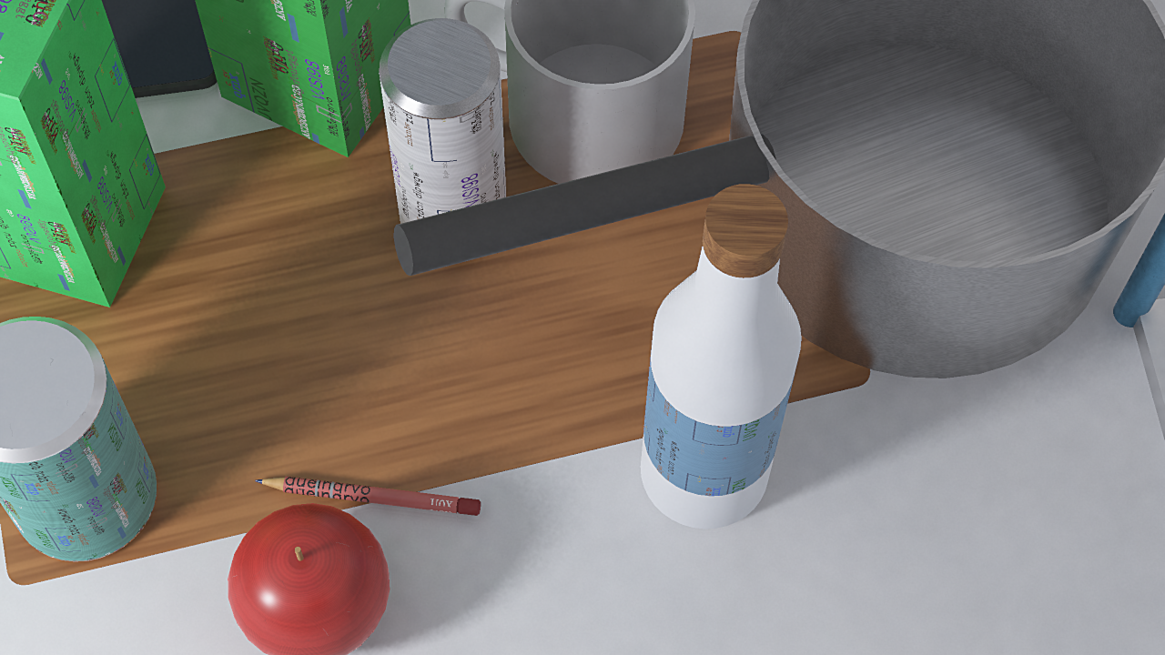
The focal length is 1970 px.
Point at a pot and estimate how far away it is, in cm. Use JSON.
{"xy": [904, 170], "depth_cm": 98.9}
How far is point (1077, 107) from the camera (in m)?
0.992
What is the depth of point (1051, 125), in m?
1.002
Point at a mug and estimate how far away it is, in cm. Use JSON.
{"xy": [597, 53], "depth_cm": 102.0}
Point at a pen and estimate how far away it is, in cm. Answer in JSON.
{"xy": [375, 495], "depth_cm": 90.2}
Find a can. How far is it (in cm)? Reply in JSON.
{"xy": [443, 117], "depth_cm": 85.1}
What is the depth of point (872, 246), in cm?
84.2
